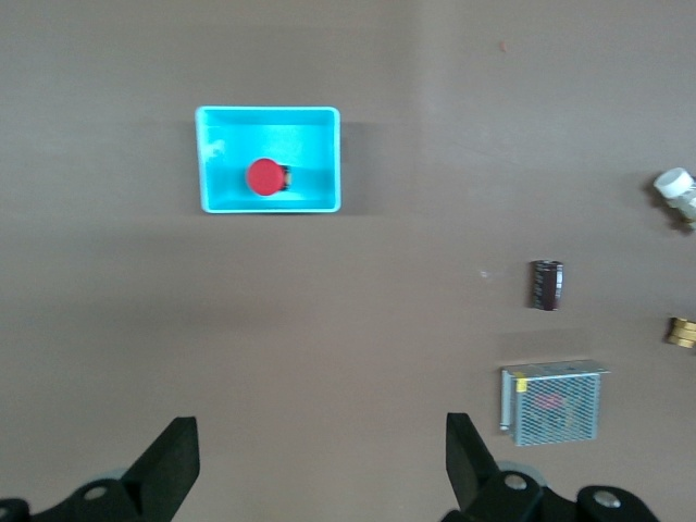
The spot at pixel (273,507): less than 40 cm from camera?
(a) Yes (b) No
b
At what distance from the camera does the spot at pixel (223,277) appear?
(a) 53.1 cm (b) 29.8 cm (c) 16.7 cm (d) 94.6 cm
a
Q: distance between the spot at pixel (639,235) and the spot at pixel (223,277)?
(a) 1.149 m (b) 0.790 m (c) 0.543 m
c
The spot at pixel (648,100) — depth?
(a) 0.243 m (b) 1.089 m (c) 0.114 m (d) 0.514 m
d
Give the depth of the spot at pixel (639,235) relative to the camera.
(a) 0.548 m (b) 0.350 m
a
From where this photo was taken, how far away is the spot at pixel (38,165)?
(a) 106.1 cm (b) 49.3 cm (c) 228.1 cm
b
